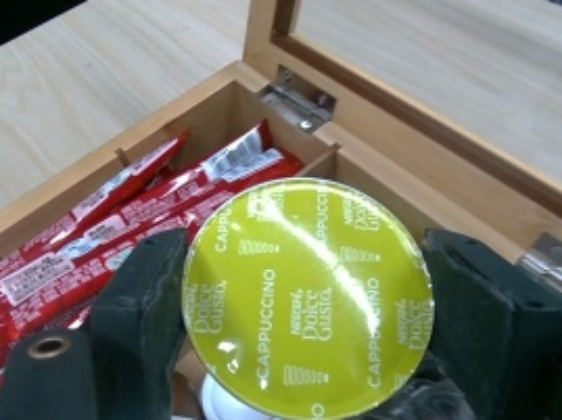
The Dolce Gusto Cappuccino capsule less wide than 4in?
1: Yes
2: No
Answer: 1
